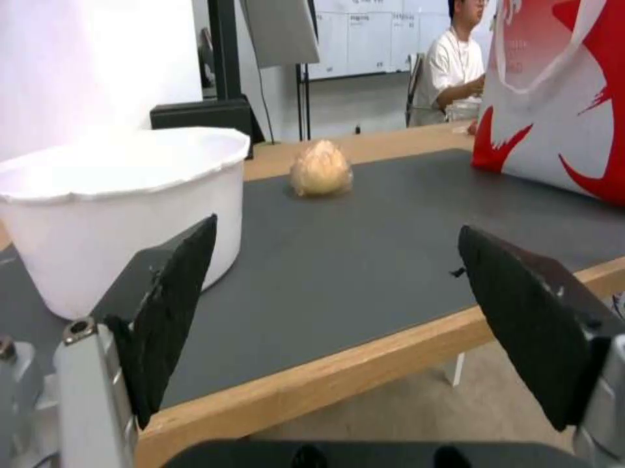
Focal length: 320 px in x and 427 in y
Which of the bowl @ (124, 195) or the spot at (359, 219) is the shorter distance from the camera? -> The bowl @ (124, 195).
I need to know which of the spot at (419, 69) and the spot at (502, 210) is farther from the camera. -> The spot at (419, 69).
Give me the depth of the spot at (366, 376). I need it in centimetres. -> ~24.9 cm.
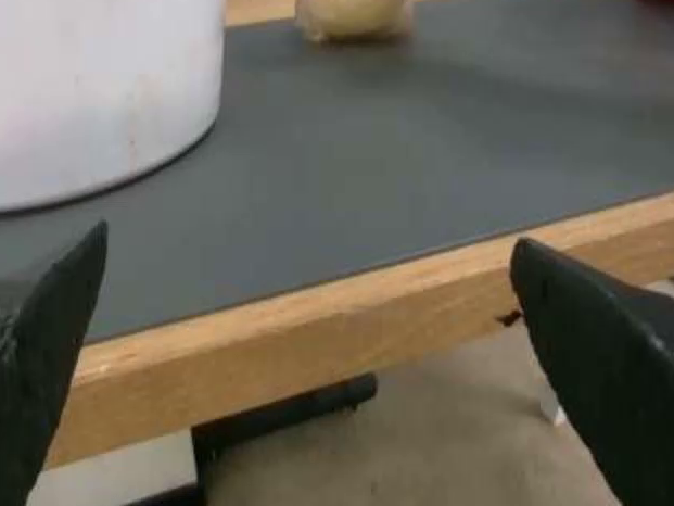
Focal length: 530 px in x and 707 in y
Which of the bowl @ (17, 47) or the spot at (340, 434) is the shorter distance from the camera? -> The bowl @ (17, 47).
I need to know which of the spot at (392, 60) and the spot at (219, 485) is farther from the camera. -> The spot at (219, 485).
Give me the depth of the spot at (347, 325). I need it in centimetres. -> ~19.3 cm.
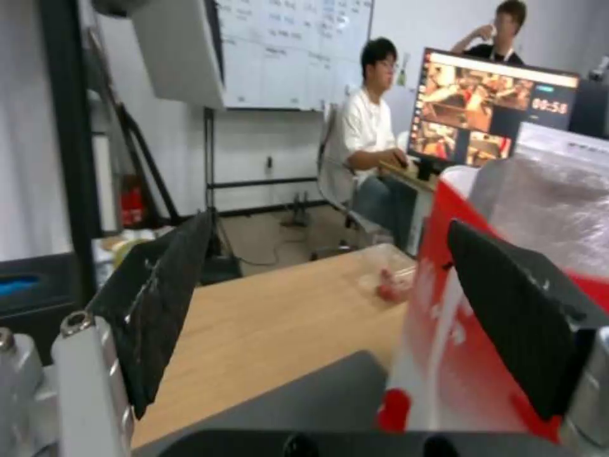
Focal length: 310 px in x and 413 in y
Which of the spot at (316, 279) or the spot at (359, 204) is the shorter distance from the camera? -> The spot at (316, 279).
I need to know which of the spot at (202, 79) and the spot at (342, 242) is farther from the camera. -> The spot at (342, 242).
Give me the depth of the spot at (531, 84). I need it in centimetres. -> ~130.0 cm.
